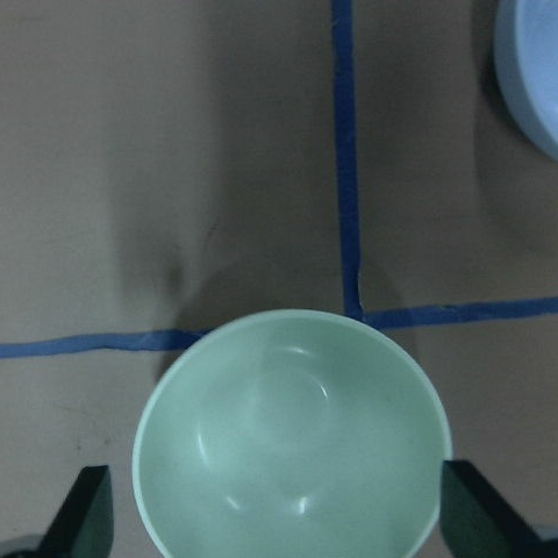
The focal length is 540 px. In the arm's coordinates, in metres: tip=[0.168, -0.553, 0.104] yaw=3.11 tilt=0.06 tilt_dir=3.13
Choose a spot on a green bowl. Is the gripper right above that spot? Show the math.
Green bowl: pixel (293, 436)
Going straight down, the gripper lands at: (246, 374)
Error right in the image ≈ 0.024 m
Error up in the image ≈ -0.035 m
Image right, in the arm's axes = (cos(yaw), sin(yaw)) = (cos(3.11), sin(3.11)) = (-1.000, 0.032)
Image up, in the arm's axes = (-sin(yaw), cos(yaw)) = (-0.032, -1.000)
Move = error right × image right + error up × image up = 0.024 × (-1.000, 0.032) + (-0.035) × (-0.032, -1.000) = (-0.023, 0.036) m
Goal = tip + move = (0.168, -0.553) + (-0.023, 0.036) = (0.145, -0.517) m
Length of the move = √((-0.023)² + 0.036²) = 0.043 m
Lined up (within 0.02 m)? 0.043 ≥ 0.02, so no
